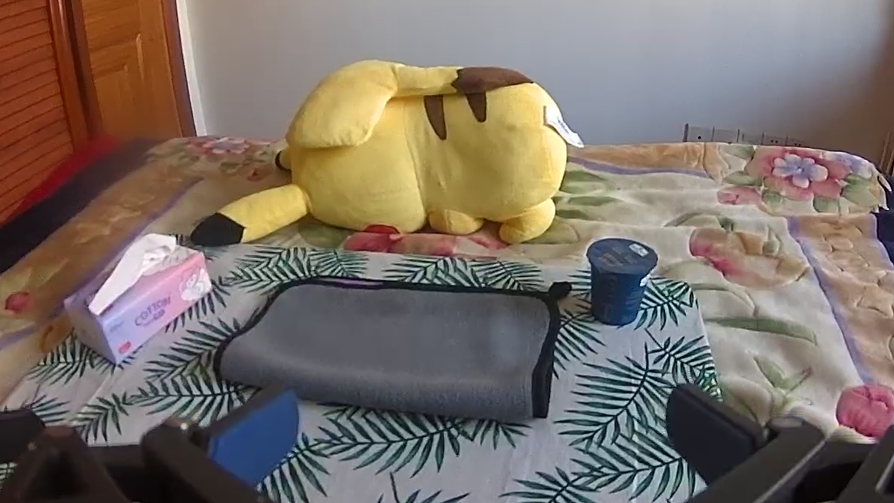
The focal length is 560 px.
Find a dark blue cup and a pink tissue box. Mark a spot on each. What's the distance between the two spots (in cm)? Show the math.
Dark blue cup: at (622, 265), depth ≈ 50.8 cm
Pink tissue box: at (174, 282), depth ≈ 52.7 cm
Offset in the image plane ≈ 45.7 cm
Depth offset = 52.7 − 50.8 = 1.9 cm
Distance = √(offset in the image plane² + depth offset²) = √(45.7² + 1.9²) = 45.7 cm
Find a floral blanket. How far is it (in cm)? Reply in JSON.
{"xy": [814, 323], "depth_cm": 54.3}
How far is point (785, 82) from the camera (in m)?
1.472
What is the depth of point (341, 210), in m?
0.721
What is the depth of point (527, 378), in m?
0.437
